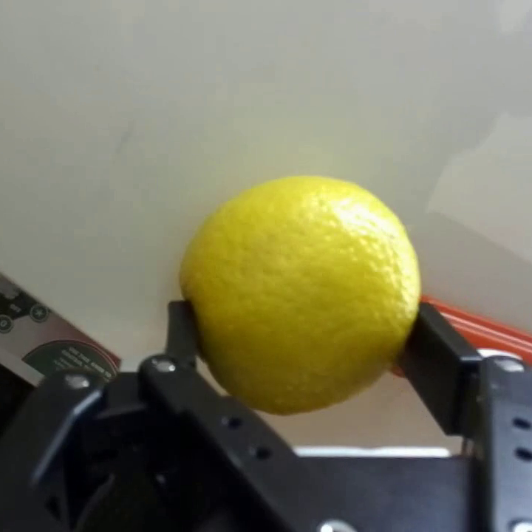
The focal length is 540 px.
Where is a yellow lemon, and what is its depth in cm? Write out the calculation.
Pixel: (299, 281)
Edges: (268, 181), (341, 401)
Size in pixels = √((341 - 268)² + (401 - 181)²) = 232 px
Physical size ≈ 6.7 cm
Depth = focal length × physical size / size in pixels = 540 × 6.7 / 232 = 15.6 cm
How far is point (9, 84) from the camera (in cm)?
16.2
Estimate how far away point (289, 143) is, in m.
0.178
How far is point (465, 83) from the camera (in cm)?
18.0
